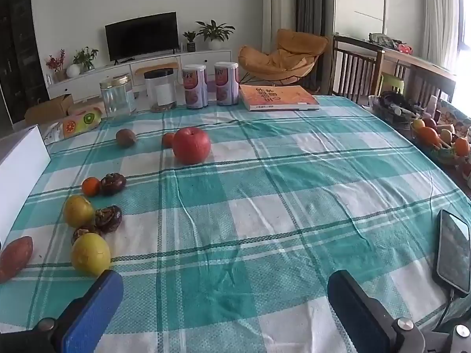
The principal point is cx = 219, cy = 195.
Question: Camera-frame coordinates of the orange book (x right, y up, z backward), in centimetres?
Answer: [8.9, 28.7, -61.9]

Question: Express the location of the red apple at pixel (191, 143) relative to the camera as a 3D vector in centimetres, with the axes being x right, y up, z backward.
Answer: [-5.5, 9.7, -39.2]

